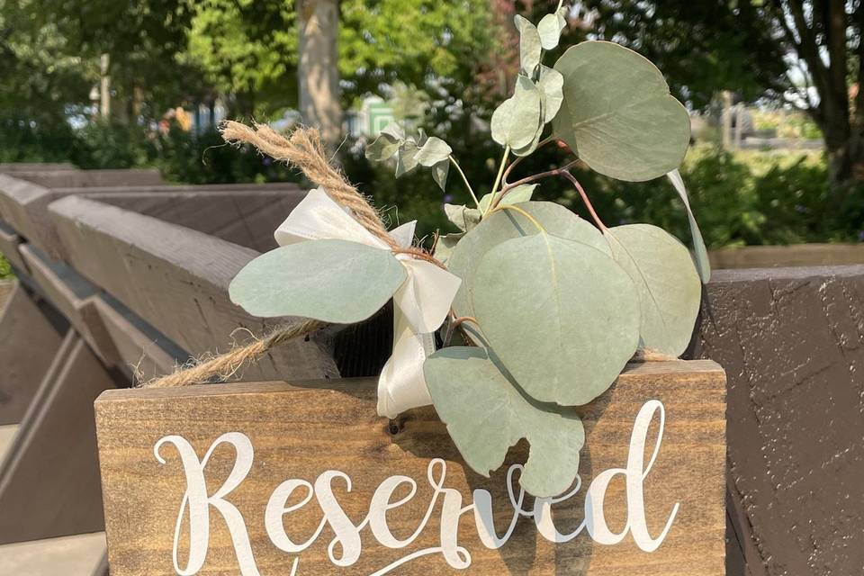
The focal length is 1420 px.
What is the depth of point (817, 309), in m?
0.822
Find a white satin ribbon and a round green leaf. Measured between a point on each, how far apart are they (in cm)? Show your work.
White satin ribbon: at (407, 300), depth ≈ 62.6 cm
Round green leaf: at (319, 281), depth ≈ 60.6 cm
Gap across the image ≈ 3.8 cm
Depth gap = 62.6 − 60.6 = 2.0 cm
Distance = √(gap across the image² + depth gap²) = √(3.8² + 2.0²) = 4.3 cm
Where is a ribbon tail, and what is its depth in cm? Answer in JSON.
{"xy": [404, 370], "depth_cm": 62.9}
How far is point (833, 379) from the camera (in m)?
0.830
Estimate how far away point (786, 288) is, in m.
0.813
